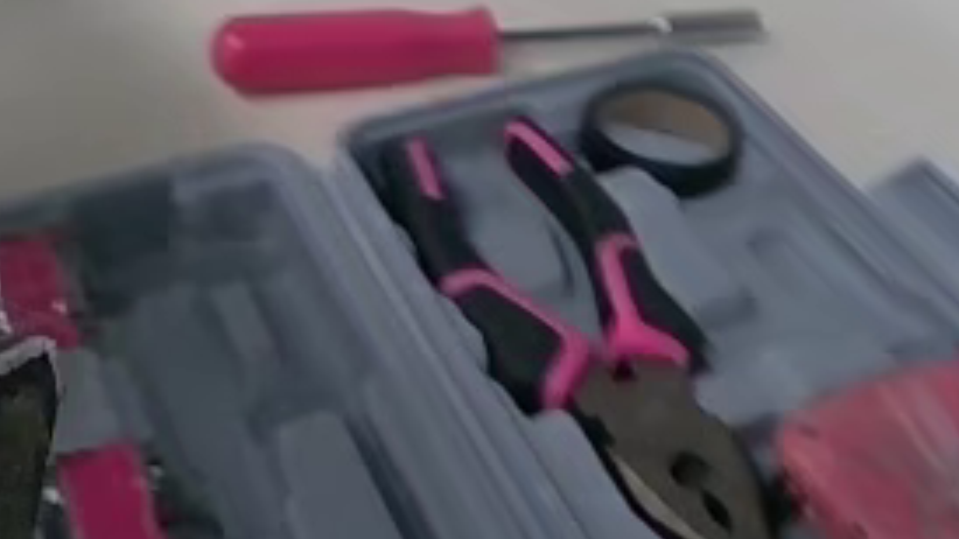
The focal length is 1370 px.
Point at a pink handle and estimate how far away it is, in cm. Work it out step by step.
Location: (271, 50)
Endpoints: (211, 57), (498, 42)
Span in pixels = sqrt((498 - 211)^2 + (57 - 42)^2) = 287 px
True span: about 8.4 cm
Distance = focal length * true span / span in pixels = 1370 * 8.4 / 287 = 40.1 cm
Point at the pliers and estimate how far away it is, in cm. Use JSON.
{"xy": [677, 456], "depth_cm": 28.3}
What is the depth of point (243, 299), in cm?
32.6
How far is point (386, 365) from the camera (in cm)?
30.3
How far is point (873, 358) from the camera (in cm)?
30.5
